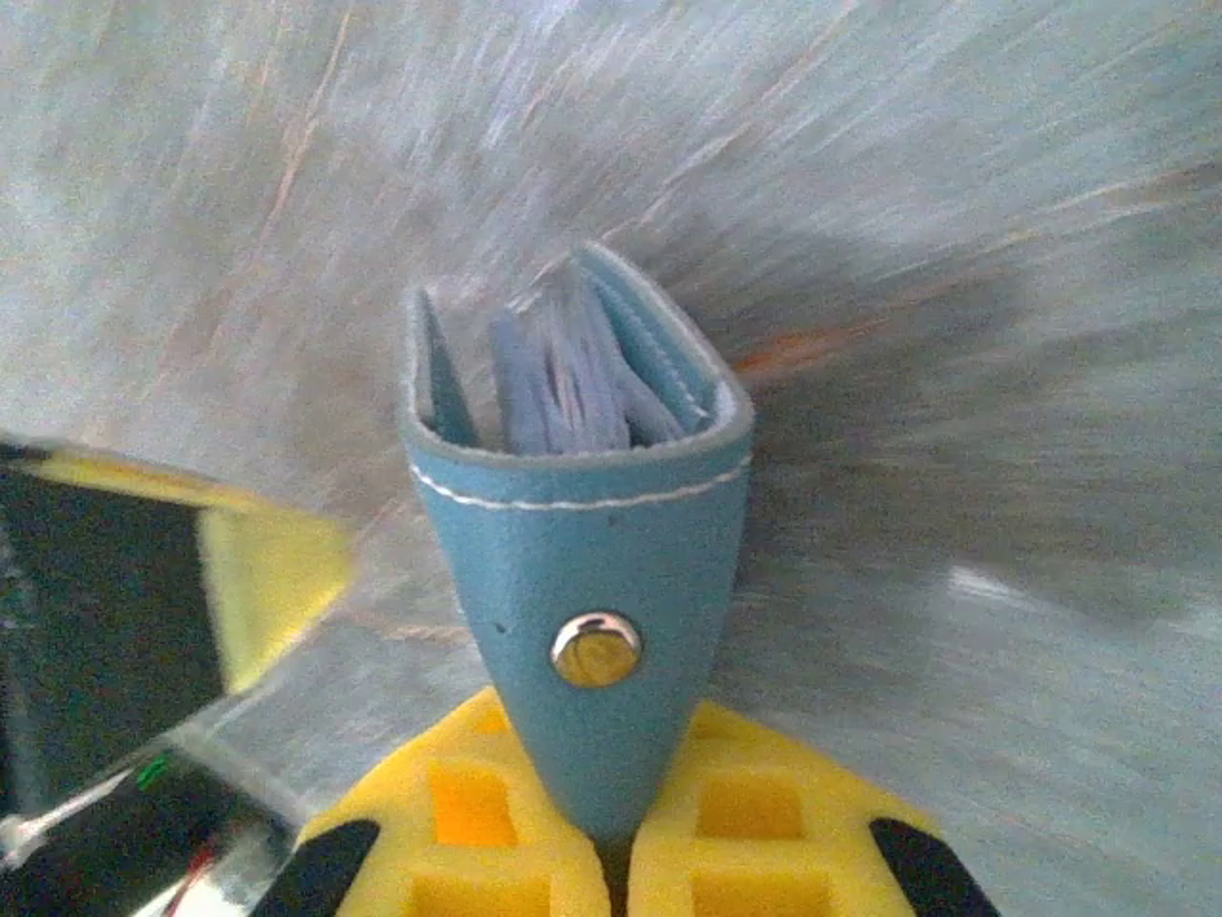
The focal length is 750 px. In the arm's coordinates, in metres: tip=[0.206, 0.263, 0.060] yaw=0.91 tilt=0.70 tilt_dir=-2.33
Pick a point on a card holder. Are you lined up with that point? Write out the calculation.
Card holder: at (592, 558)
Spot straight below the gripper: (797, 580)
Gap right in the image ≈ 0.013 m, ignoring height (the point only appears left of the landing spot because of the viewpoint)
Gap up in the image ≈ 0.038 m
Image right, in the arm's axes = (cos(yaw), sin(yaw)) = (cos(0.91), sin(0.91)) = (0.614, 0.790)
Image up, in the arm's axes = (-sin(yaw), cos(yaw)) = (-0.790, 0.614)
Move = gap right * image right + gap up * image up = 0.013 * (0.614, 0.790) + 0.038 * (-0.790, 0.614) = (-0.022, 0.034) m
Goal = tip + move = (0.206, 0.263) + (-0.022, 0.034) = (0.184, 0.297) m
Distance to move = sqrt((-0.022)^2 + 0.034^2) = 0.040 m
Lined up (within 0.02 m)? 0.040 >= 0.02, so no
